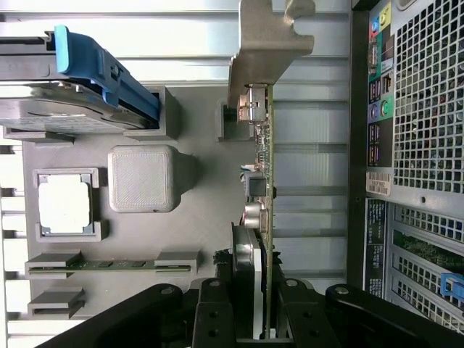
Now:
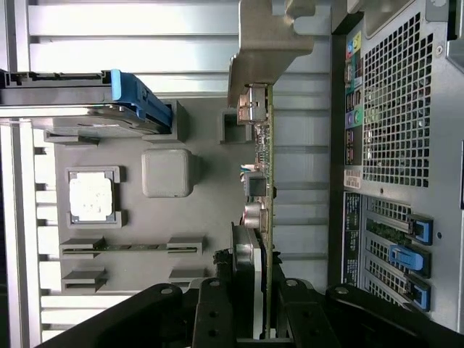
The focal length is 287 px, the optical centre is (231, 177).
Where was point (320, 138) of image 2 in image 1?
[337, 134]
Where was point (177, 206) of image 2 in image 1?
[167, 215]
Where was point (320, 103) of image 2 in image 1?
[337, 93]
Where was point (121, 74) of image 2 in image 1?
[69, 35]
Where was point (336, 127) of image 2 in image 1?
[357, 122]
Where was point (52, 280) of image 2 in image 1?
[21, 303]
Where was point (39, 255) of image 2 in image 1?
[6, 273]
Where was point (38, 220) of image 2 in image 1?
[4, 231]
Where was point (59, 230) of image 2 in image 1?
[28, 243]
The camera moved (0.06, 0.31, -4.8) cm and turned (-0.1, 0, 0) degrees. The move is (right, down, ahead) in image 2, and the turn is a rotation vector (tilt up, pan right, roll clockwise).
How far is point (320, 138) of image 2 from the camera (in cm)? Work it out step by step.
Same point in image 1: (337, 134)
Lens distortion: small
Without the rotation = (337, 134) rotated by (0.1, 0, 0) degrees = (337, 133)
Shift in x = 337 − 320 = 17 px
Pixels from centre = 337 − 231 = 106 px
Depth = (focal length × move right − pixels from centre × move ahead) ÷ shift = (287 × 0.06 − 106 × (-4.8)) ÷ 17 = (17.22 − (-508.8)) ÷ 17 = 526.02 ÷ 17 = 30.9 cm
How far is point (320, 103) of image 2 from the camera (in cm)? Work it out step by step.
Same point in image 1: (337, 93)
Lens distortion: small
Without the rotation = (337, 93) rotated by (0.1, 0, 0) degrees = (337, 92)
Shift in x = 337 − 320 = 17 px
Pixels from centre = 337 − 231 = 106 px
Depth = (focal length × move right − pixels from centre × move ahead) ÷ shift = (287 × 0.06 − 106 × (-4.8)) ÷ 17 = (17.22 − (-508.8)) ÷ 17 = 526.02 ÷ 17 = 30.9 cm
